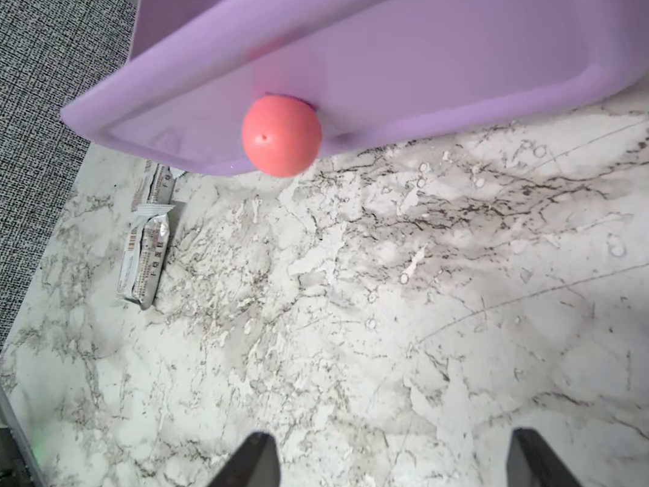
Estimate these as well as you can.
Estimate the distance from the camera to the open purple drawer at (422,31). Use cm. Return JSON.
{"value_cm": 8.2}
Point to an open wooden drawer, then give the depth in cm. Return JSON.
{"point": null, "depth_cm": null}
